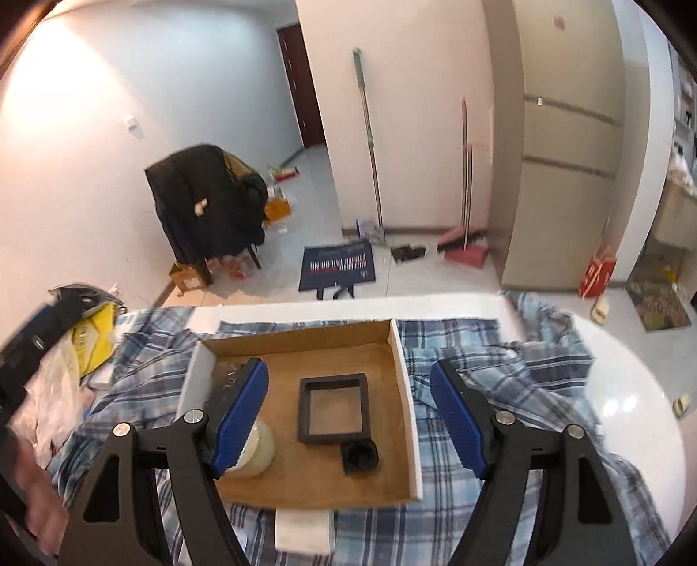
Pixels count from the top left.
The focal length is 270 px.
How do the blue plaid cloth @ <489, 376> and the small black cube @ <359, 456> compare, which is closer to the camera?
the small black cube

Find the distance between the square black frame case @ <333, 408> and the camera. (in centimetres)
~25.6 cm

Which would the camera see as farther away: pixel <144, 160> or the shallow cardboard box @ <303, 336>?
pixel <144, 160>

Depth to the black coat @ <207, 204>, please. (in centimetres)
~120.6 cm

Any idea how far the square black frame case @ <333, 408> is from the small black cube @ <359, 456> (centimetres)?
~7.4 cm

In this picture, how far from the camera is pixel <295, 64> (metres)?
~2.991 m

